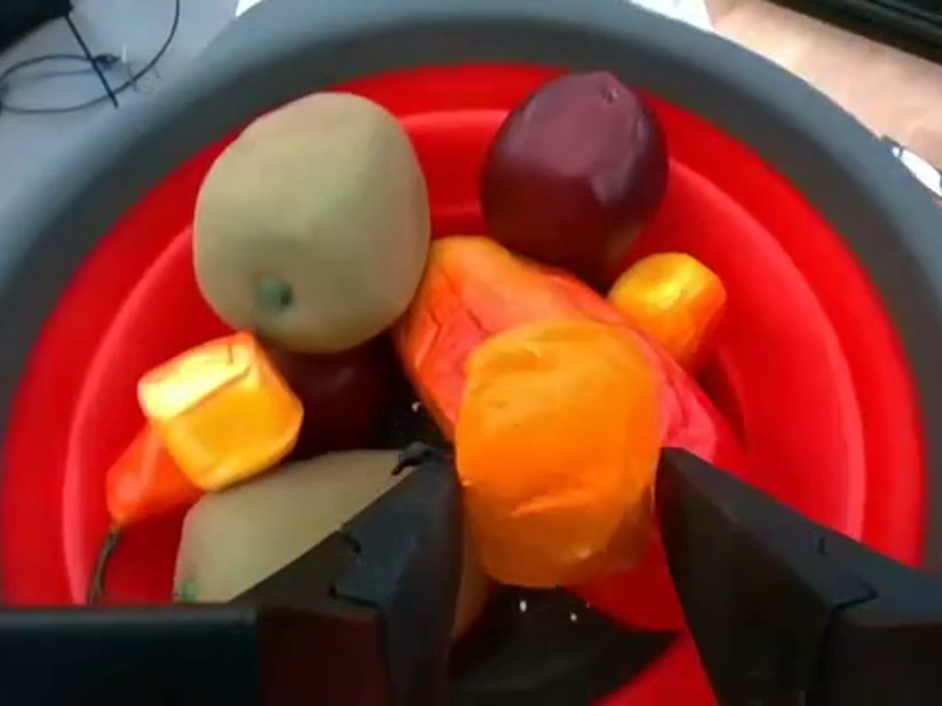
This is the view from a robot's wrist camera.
(1) What's the minimum gripper opening that fits around the dark red ball at 574,167?
Solution: approximately 0.040 metres
